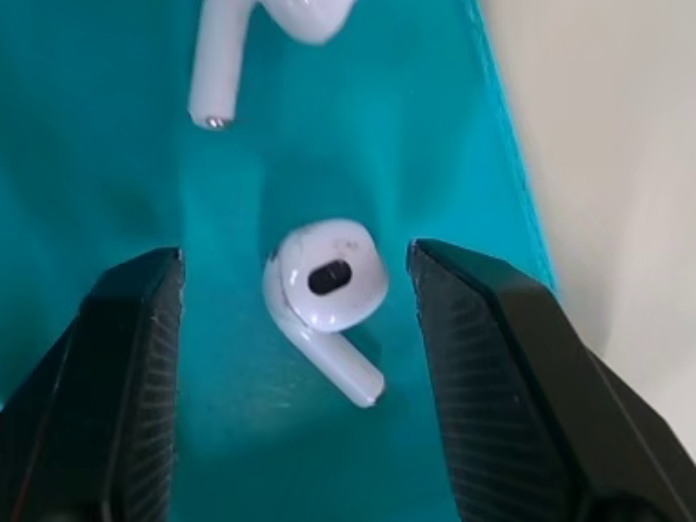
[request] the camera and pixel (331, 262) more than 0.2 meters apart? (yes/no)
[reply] no
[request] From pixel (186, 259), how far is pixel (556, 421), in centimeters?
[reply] ~6.4 centimeters
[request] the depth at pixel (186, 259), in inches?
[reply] ~4.3 inches
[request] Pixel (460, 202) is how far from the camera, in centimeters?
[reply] ~11.7 centimeters
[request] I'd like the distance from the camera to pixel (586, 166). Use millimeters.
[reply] ~124 millimeters
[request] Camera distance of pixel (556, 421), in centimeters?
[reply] ~6.4 centimeters
